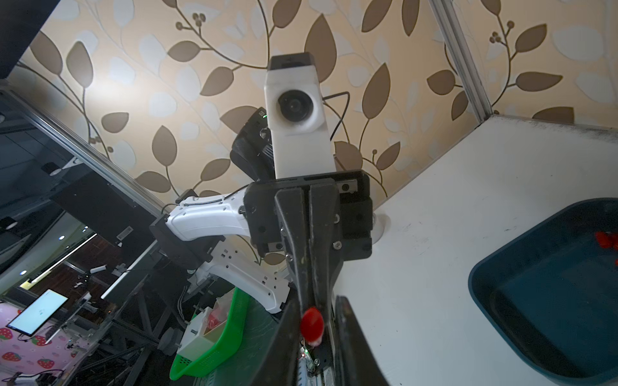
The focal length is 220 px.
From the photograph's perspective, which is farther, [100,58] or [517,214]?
[100,58]

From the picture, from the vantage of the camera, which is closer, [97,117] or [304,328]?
[304,328]

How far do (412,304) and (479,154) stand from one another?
433 mm

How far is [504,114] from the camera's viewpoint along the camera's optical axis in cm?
67.8

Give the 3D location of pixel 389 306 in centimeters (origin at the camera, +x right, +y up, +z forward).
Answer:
(17.2, -25.0, 49.5)

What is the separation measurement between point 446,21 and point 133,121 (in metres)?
0.95

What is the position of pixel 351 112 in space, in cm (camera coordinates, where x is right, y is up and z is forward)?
(11.9, 23.0, 69.8)

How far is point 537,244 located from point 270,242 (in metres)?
0.44

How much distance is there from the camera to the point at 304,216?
15.0 centimetres

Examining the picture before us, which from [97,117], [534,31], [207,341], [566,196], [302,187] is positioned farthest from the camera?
[207,341]

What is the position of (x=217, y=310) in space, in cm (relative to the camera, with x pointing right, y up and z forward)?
(-34.8, -41.0, 77.8)

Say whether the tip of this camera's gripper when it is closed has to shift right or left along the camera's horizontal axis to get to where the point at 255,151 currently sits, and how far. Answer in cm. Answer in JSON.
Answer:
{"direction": "left", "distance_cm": 7.6}

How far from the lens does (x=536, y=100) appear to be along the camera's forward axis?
0.56 metres

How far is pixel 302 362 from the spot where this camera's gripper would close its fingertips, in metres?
0.56

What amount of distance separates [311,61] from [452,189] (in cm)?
58.4

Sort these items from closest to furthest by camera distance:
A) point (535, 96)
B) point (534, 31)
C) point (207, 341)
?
point (534, 31) < point (535, 96) < point (207, 341)

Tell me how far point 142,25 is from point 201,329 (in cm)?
87.7

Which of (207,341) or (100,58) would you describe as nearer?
(100,58)

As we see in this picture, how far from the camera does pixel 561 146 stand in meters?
0.47

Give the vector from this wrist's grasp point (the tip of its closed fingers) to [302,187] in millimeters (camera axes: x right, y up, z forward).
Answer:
(-10, 52, 79)

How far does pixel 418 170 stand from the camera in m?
0.80

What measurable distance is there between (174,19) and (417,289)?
2.833ft

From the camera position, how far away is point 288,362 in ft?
0.22

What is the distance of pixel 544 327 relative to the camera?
31.4cm

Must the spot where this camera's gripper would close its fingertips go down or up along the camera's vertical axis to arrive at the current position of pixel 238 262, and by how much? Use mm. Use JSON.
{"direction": "down", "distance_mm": 104}

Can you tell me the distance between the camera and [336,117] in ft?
2.29

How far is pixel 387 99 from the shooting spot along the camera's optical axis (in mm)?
696
